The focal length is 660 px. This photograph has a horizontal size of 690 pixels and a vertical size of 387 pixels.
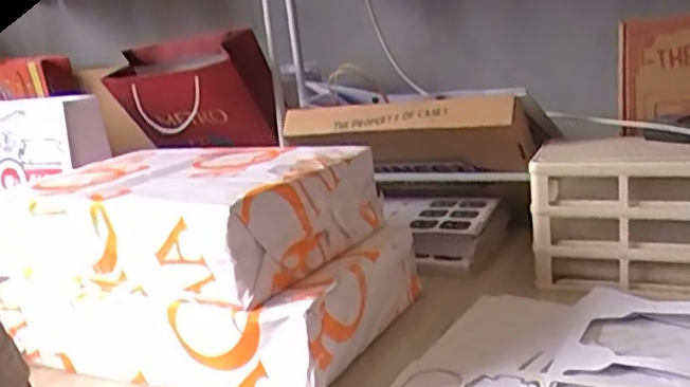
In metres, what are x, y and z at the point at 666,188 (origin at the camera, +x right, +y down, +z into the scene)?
(0.401, -0.006, 0.823)

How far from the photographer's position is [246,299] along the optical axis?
71.7 centimetres

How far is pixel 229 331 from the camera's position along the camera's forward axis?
73.4 centimetres

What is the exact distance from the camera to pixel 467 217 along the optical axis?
1.08 metres

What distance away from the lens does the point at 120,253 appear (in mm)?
797

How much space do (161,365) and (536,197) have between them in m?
0.53

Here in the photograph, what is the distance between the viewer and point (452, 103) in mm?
1008

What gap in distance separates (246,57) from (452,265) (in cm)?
56.6

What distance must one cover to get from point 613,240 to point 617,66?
343 millimetres

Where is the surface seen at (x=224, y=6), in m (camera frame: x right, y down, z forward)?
(-0.261, -0.405, 1.431)

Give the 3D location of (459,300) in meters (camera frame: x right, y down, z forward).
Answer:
(0.163, 0.152, 0.935)

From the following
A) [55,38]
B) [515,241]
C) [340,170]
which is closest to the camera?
[340,170]

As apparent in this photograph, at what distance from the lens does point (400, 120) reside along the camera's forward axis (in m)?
1.04

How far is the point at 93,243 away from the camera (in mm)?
820

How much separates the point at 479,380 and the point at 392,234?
251 millimetres

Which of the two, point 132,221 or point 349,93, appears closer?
point 132,221

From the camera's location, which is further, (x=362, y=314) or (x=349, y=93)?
(x=349, y=93)

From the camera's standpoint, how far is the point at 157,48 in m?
1.28

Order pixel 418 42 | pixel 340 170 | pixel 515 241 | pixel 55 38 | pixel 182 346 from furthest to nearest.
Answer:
pixel 55 38 > pixel 418 42 > pixel 515 241 > pixel 340 170 > pixel 182 346

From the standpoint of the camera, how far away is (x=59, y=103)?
125.6cm

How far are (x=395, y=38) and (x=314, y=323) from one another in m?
0.84

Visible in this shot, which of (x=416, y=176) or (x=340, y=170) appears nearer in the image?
(x=340, y=170)

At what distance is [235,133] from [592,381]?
83.9 centimetres
